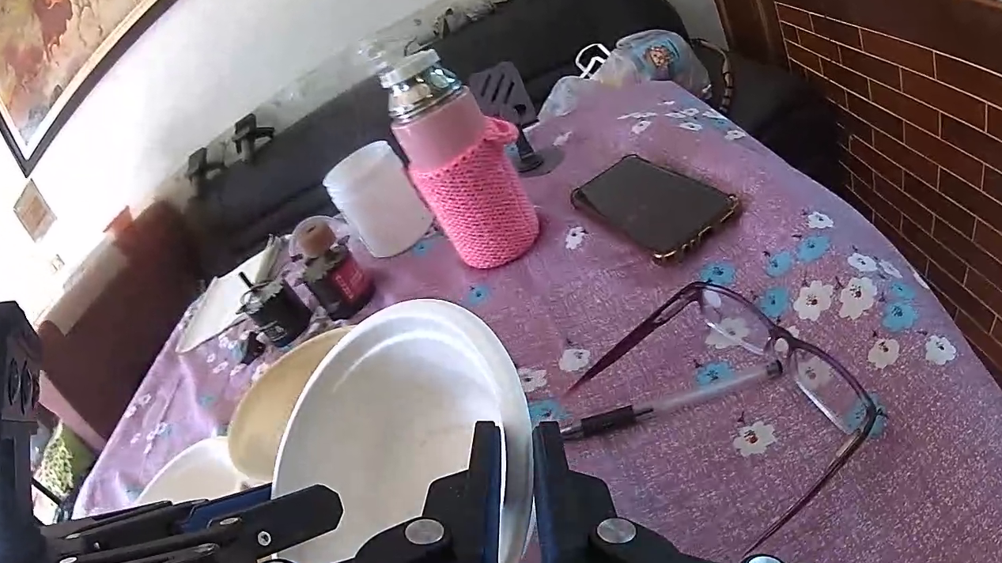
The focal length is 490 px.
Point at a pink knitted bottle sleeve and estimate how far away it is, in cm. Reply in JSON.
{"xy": [477, 199], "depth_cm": 37.4}
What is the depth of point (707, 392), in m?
0.24
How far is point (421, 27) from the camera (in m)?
1.45
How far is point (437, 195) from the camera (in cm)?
37.5
